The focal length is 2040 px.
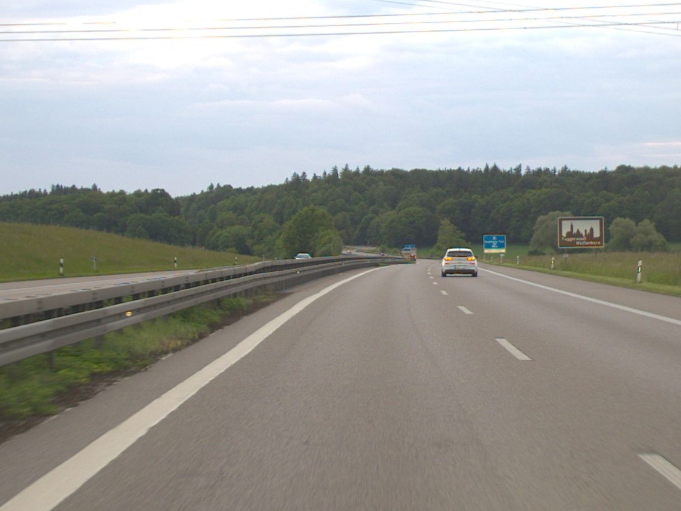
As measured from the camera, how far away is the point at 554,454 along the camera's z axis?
14471 mm

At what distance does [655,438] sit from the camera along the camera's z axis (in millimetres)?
15672

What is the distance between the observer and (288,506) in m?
11.6

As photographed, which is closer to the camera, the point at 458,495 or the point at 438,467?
the point at 458,495

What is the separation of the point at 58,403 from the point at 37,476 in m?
4.99

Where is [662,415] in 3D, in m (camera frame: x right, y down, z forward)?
(2.80, 1.38, 17.70)

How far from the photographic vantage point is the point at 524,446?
15008 millimetres

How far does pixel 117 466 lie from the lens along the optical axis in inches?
533

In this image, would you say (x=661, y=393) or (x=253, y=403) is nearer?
(x=253, y=403)

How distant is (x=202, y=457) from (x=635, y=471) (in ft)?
9.83

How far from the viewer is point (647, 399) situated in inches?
767

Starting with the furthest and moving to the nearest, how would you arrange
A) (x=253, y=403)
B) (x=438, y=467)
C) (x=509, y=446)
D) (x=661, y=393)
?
(x=661, y=393) → (x=253, y=403) → (x=509, y=446) → (x=438, y=467)

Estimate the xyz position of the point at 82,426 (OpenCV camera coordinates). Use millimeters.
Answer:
(-2077, 1363, 16483)

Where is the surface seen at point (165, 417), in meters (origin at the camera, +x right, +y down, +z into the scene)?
(-1.46, 1.35, 17.18)

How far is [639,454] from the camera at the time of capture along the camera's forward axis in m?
14.5

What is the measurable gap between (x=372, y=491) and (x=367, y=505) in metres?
0.65

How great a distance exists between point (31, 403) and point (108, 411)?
2.25ft

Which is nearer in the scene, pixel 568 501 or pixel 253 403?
pixel 568 501

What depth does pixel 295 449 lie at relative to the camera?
48.5 feet

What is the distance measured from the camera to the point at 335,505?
38.1 feet

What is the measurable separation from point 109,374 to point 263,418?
5.79m

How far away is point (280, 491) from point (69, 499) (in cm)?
131

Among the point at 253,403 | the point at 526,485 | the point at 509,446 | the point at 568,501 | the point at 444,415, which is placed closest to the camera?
the point at 568,501
